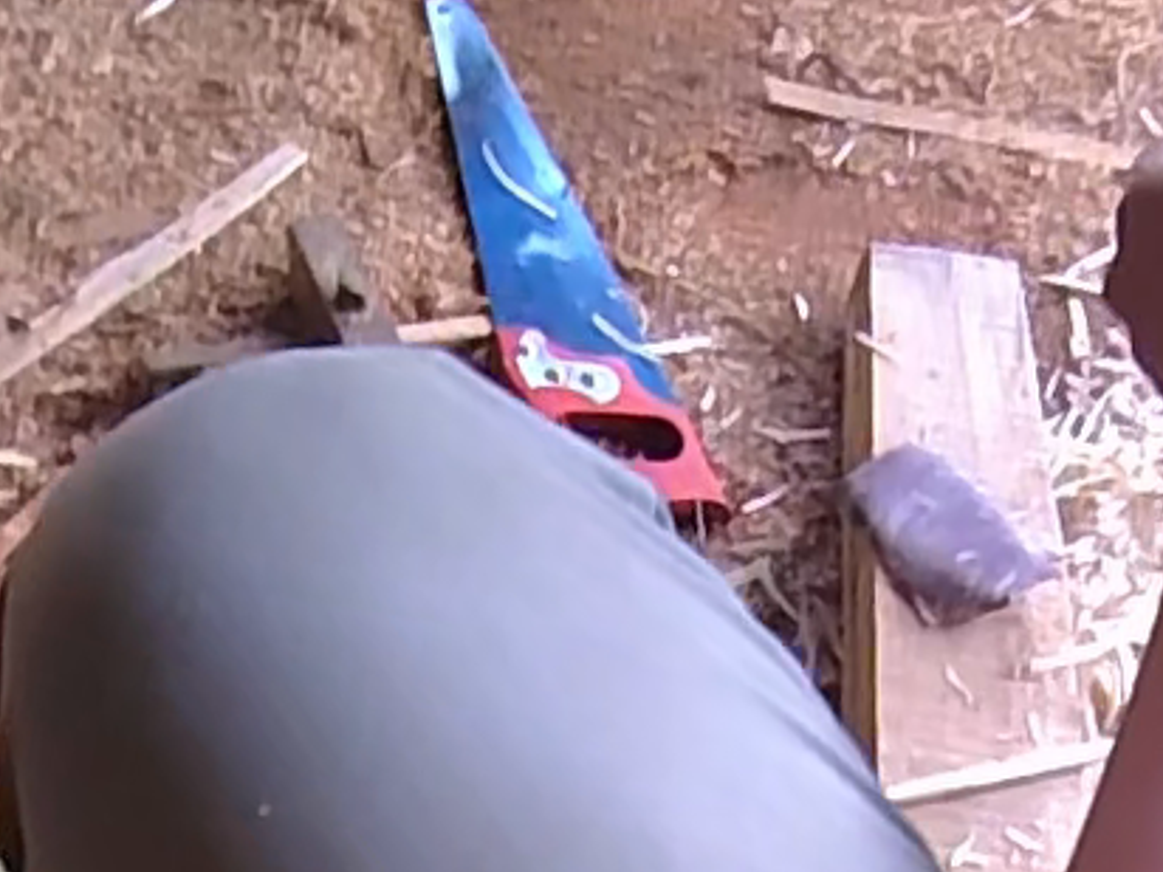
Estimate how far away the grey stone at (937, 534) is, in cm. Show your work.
Opposite edges: (858, 465), (1005, 608)
True size ≈ 10.1 cm
Size in pixels = sqrt((1005 - 858)^2 + (608 - 465)^2) = 205 px
Focal length ≈ 1570 px
Distance from the camera = focal length * true size / size in pixels = 1570 * 10.1 / 205 = 77.4 cm
